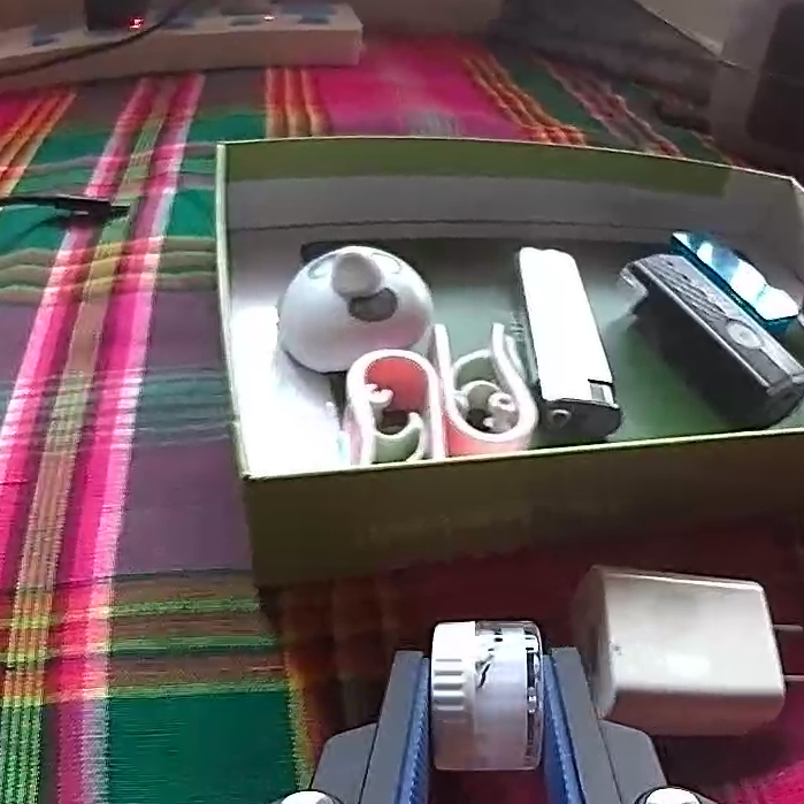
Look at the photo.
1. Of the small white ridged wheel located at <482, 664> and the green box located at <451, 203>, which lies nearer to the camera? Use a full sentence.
Depth-wise, of the small white ridged wheel located at <482, 664> and the green box located at <451, 203>, the nearer is the small white ridged wheel.
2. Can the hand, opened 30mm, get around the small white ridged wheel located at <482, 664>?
Yes
